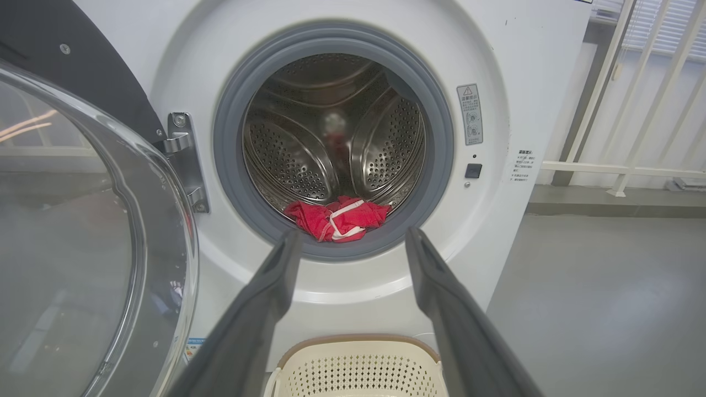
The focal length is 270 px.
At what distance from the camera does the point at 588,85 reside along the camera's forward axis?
1.258m

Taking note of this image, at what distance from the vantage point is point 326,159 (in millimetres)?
740

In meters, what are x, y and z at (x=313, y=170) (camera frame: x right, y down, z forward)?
(-0.112, -0.117, 0.753)

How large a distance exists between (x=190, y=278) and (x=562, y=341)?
2.887 feet

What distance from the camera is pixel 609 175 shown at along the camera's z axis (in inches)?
57.43

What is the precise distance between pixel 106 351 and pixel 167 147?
21.9 cm

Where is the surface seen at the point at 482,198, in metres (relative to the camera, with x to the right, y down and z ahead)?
(0.204, -0.022, 0.419)

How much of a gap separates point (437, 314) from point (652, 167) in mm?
2078

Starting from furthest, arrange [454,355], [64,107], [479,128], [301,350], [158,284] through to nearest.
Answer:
[301,350]
[479,128]
[158,284]
[64,107]
[454,355]

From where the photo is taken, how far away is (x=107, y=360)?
243 mm

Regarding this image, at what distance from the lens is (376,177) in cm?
76.1

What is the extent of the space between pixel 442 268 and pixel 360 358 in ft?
1.704

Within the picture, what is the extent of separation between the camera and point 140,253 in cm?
26.5

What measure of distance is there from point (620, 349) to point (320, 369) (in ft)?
2.541

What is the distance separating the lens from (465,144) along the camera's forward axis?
381 mm

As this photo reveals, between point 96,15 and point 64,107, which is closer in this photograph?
point 64,107

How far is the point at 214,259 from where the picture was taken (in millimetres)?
418

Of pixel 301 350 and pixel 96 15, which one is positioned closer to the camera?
pixel 96 15

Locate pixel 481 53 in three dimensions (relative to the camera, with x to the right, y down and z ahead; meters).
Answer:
(0.157, -0.194, 0.320)

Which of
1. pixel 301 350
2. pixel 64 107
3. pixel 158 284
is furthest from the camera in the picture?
pixel 301 350

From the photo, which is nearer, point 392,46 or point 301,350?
point 392,46

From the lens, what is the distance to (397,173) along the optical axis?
2.501 feet

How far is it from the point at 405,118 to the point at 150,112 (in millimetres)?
567
